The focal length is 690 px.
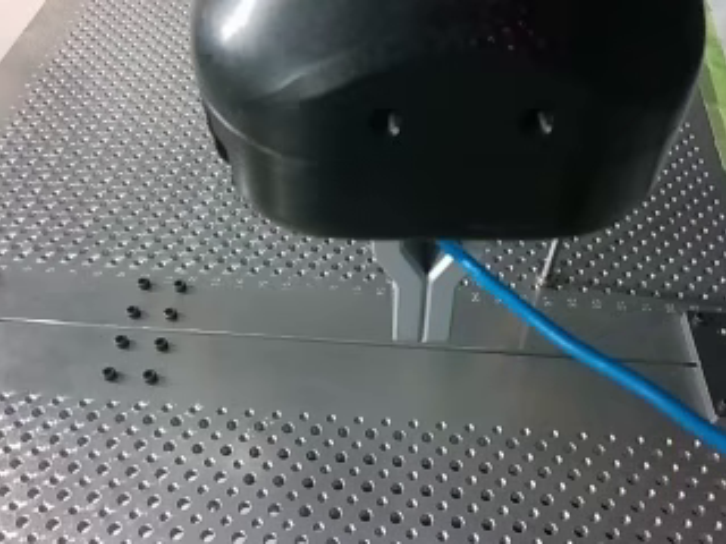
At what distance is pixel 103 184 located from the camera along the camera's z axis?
0.665 m

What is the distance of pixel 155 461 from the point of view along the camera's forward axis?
18.62 inches

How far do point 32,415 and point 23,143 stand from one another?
328 millimetres

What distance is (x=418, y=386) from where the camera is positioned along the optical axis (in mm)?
516

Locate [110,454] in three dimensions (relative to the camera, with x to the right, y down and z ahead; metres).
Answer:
(-0.175, 0.126, 0.476)

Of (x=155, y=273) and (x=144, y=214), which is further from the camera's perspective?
(x=144, y=214)

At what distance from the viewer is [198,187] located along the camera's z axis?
0.664m

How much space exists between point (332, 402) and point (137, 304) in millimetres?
186

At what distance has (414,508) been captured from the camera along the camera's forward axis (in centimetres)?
45.2

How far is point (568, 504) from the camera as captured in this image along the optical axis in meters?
0.455

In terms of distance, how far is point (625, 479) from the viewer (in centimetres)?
46.6

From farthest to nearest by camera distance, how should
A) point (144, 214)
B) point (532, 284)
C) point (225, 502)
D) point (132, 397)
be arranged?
point (144, 214), point (532, 284), point (132, 397), point (225, 502)

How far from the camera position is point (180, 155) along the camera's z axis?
695 millimetres

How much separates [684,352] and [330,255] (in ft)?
0.983

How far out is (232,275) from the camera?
0.589m

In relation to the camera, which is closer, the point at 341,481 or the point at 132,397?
the point at 341,481

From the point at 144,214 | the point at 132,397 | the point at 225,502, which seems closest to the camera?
the point at 225,502

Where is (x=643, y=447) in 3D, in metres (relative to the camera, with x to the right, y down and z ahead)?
(0.198, 0.124, 0.482)

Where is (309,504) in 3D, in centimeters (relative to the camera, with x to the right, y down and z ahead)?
(-3.5, 15.4, 45.3)

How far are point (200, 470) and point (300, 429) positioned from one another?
2.87 inches

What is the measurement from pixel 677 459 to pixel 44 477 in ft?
1.424

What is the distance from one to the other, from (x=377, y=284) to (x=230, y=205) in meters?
0.167

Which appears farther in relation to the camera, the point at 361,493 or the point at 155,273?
the point at 155,273
